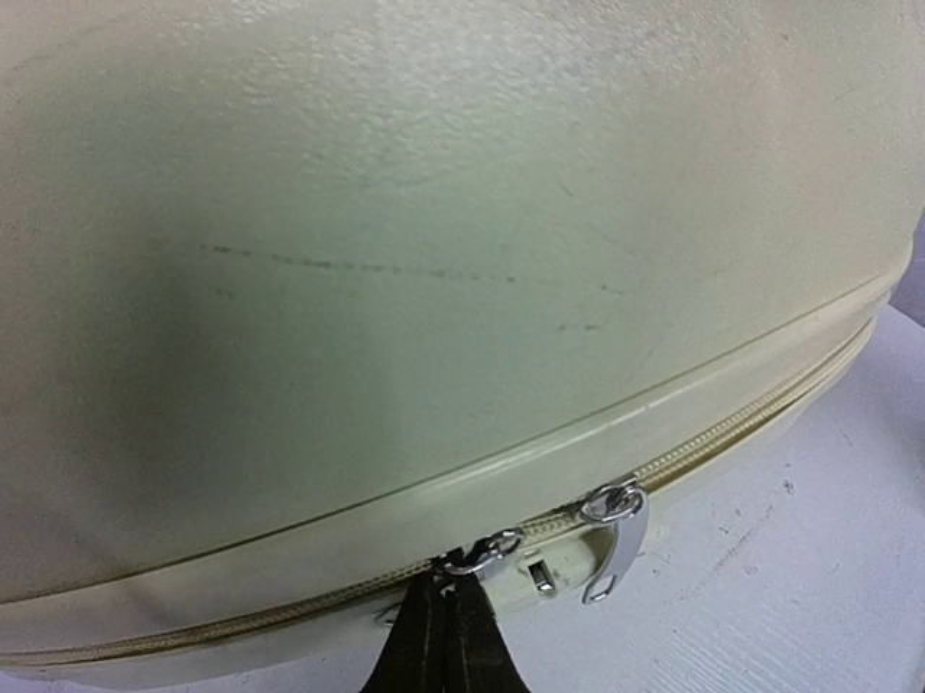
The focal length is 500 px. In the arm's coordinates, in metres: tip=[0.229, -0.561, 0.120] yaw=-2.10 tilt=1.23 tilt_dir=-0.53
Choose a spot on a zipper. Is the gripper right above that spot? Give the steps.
Zipper: at (614, 508)
Going straight down, the gripper lands at: (445, 593)
Gap right in the image ~ 0.034 m
Gap up in the image ~ 0.011 m
Image right, in the arm's axes = (cos(yaw), sin(yaw)) = (cos(-2.10), sin(-2.10)) = (-0.505, -0.863)
Image up, in the arm's axes = (-sin(yaw), cos(yaw)) = (0.863, -0.505)
Move = gap right * image right + gap up * image up = 0.034 * (-0.505, -0.863) + 0.011 * (0.863, -0.505) = (-0.008, -0.035) m
Target = tip + move = (0.229, -0.561) + (-0.008, -0.035) = (0.221, -0.596) m
Distance to move = sqrt((-0.008)**2 + (-0.035)**2) = 0.036 m
Lined up (within 0.02 m)? 0.036 >= 0.02, so no
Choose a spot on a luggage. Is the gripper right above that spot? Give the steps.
Luggage: at (386, 285)
Going straight down, the gripper lands at: (445, 593)
Gap right in the image ~ -0.004 m
Gap up in the image ~ 0.008 m
Image right, in the arm's axes = (cos(yaw), sin(yaw)) = (cos(-2.10), sin(-2.10)) = (-0.505, -0.863)
Image up, in the arm's axes = (-sin(yaw), cos(yaw)) = (0.863, -0.505)
Move = gap right * image right + gap up * image up = -0.004 * (-0.505, -0.863) + 0.008 * (0.863, -0.505) = (0.009, -0.001) m
Target = tip + move = (0.229, -0.561) + (0.009, -0.001) = (0.238, -0.562) m
Distance to move = sqrt(0.009**2 + (-0.001)**2) = 0.009 m
Lined up (within 0.02 m)? 0.009 < 0.02, so yes
